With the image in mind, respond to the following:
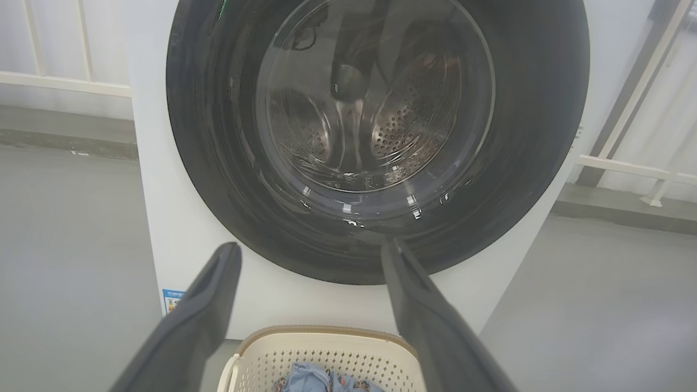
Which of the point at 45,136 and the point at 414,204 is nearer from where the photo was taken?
the point at 414,204

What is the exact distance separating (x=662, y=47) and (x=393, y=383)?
1.318m

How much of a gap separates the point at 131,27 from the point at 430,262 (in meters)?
0.445

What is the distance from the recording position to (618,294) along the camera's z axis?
939 mm

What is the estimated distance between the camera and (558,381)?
64.7 cm

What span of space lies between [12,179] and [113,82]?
0.410 metres

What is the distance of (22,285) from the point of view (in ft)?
1.856

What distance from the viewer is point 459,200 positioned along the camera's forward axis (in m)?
0.442

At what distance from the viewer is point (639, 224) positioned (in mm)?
1259

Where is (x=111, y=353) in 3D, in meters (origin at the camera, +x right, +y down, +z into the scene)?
(-0.385, 0.257, 0.504)

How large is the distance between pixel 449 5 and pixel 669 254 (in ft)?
4.267

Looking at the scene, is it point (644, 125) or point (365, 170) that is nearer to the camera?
point (365, 170)

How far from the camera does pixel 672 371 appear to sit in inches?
28.47

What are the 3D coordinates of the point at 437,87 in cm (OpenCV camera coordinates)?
(10.8, -13.3, 40.8)

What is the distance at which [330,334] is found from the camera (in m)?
0.494

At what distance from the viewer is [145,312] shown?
0.581m

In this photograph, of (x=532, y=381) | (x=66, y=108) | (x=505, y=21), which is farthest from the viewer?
(x=66, y=108)
